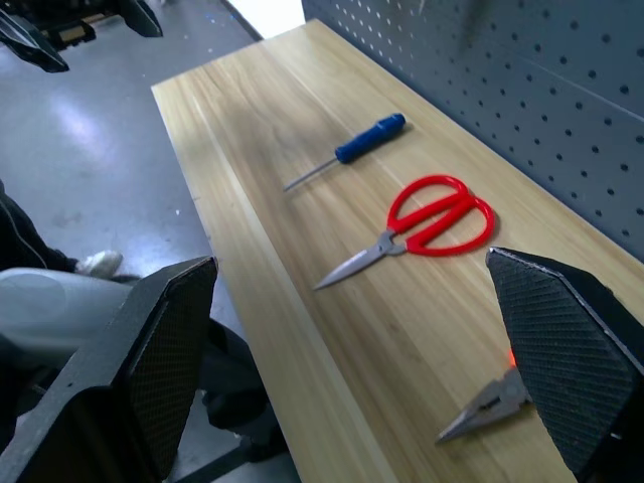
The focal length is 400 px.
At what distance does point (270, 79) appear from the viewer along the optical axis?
0.567 meters

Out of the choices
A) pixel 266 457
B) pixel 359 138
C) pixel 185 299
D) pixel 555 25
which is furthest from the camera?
pixel 266 457

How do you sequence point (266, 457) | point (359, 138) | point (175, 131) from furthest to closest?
1. point (266, 457)
2. point (175, 131)
3. point (359, 138)

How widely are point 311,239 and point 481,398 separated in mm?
189

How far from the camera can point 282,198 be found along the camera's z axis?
0.408m

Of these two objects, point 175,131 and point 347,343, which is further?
point 175,131

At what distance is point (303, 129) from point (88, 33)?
233 millimetres

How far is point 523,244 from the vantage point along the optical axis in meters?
0.323

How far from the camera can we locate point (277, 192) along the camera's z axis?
16.32 inches

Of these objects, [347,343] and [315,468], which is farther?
[347,343]

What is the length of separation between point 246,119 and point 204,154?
0.075m

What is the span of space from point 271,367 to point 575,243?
0.260 meters

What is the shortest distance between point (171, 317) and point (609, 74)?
1.061 ft

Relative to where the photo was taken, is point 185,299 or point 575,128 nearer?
point 185,299

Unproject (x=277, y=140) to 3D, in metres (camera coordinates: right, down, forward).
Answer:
(-0.045, -0.116, 0.470)

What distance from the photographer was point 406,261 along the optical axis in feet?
1.099

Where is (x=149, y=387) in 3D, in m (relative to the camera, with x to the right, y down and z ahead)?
(-0.028, 0.025, 0.065)

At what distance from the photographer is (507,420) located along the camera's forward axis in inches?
9.69

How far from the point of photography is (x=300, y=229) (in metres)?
0.377

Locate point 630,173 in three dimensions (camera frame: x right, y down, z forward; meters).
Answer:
(0.234, -0.048, 0.290)

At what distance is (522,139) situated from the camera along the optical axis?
0.369 m

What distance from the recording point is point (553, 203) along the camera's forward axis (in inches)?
13.47

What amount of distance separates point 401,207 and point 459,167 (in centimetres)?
7.6
